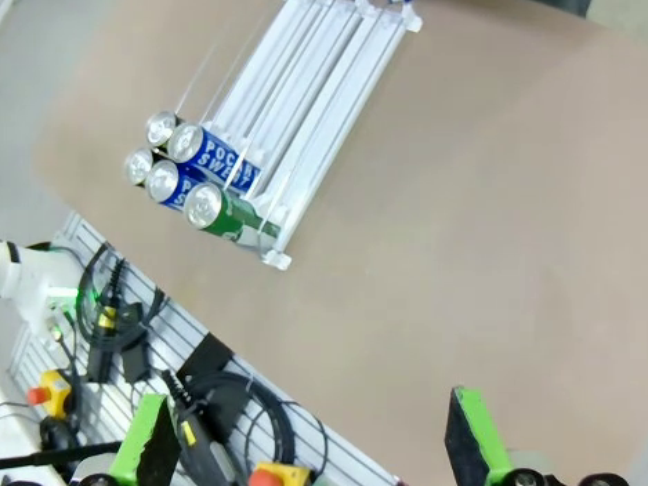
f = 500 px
the surface at (411, 322) camera depth (mm):
555
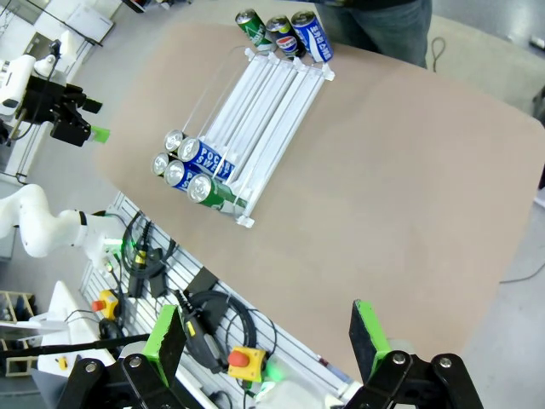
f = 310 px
the red stop button @ (240, 359) camera depth (mm):
638
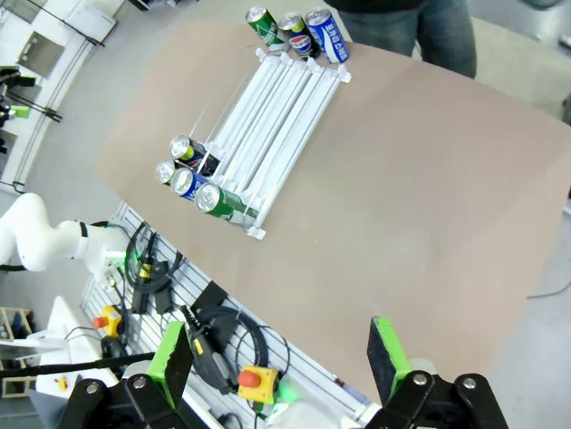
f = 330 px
the surface at (32, 152) camera depth (mm):
3398
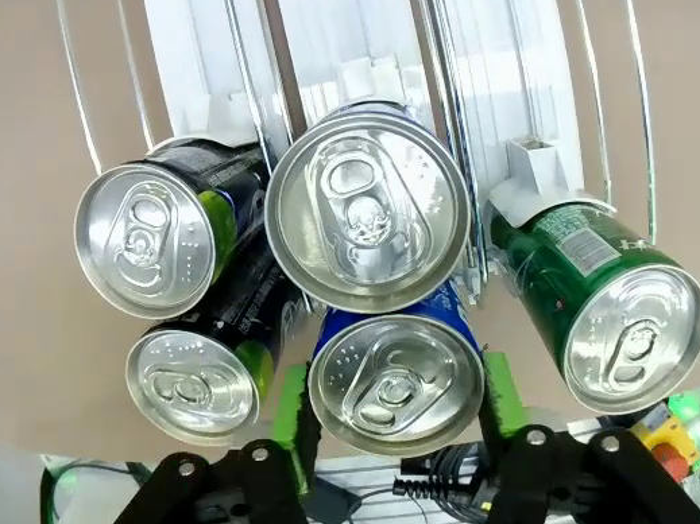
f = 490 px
the rack @ (347, 3) camera depth (mm):
220
